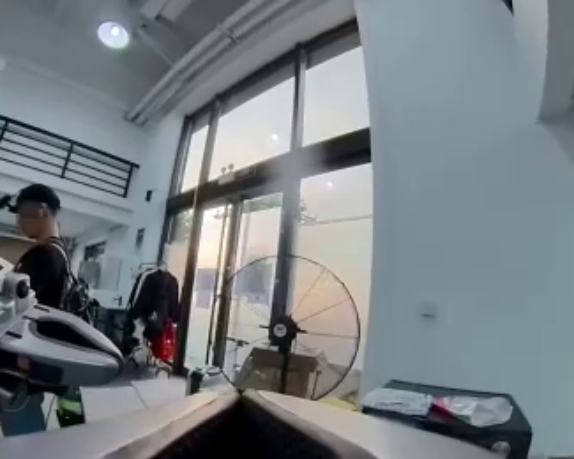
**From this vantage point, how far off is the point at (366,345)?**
1.64 m

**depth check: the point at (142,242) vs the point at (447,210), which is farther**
the point at (142,242)

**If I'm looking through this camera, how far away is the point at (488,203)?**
1.47 m

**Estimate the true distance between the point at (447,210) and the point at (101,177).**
5.10 m

